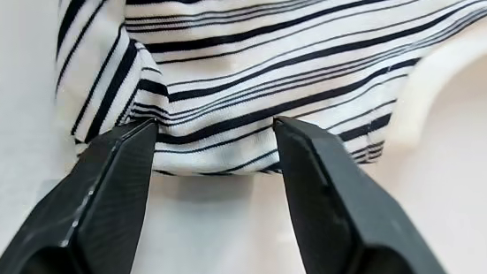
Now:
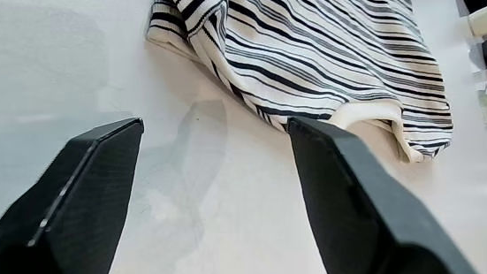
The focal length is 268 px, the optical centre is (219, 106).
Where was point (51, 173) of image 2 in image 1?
on the gripper
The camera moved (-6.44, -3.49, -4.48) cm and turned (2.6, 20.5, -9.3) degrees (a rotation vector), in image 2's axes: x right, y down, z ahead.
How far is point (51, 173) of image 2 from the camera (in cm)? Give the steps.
In image 1: it moves with the camera, so can't triangulate
Estimated depth ≈ 6.2 cm
